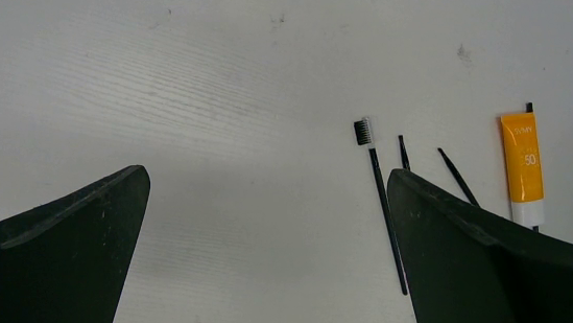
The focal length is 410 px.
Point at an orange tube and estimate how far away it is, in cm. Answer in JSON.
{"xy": [523, 167], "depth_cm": 40.9}
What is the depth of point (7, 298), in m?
0.076
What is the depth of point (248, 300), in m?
0.345
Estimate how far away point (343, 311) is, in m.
0.370
